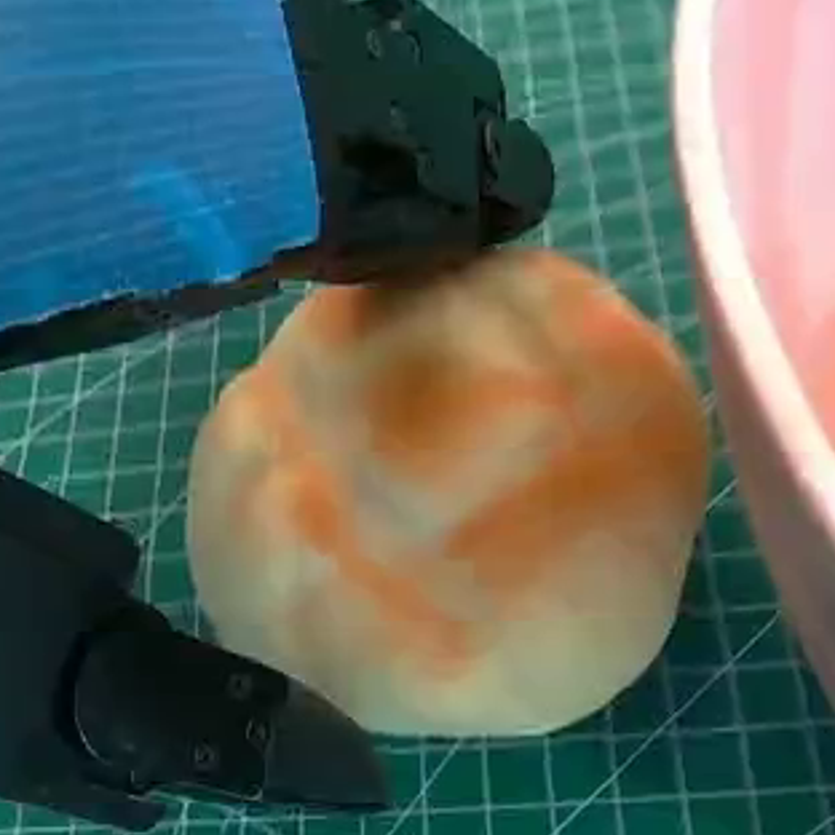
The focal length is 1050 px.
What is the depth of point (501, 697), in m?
0.14
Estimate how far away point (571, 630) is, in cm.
14.0
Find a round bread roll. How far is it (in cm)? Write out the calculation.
Location: (445, 493)
Opposite edges: (191, 492), (705, 492)
Size in the image = 705 - 191 = 514 px
Actual size: about 7.4 cm
Distance from the camera = focal length * actual size / size in the image = 1050 * 7.4 / 514 = 15.1 cm
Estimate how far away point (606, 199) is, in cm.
21.6
